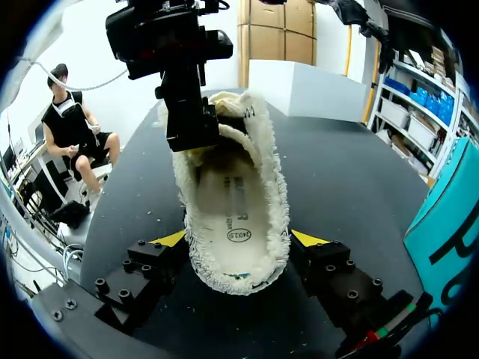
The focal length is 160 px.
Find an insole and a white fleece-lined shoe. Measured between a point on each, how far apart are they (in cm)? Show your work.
Insole: at (232, 202), depth ≈ 12.9 cm
White fleece-lined shoe: at (232, 185), depth ≈ 14.2 cm
Offset across the image ≈ 1.4 cm
Depth offset = 14.2 − 12.9 = 1.3 cm
Distance = √(offset across the image² + depth offset²) = √(1.4² + 1.3²) = 1.9 cm
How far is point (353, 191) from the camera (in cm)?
17.4
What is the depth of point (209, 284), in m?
0.078
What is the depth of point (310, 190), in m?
0.176
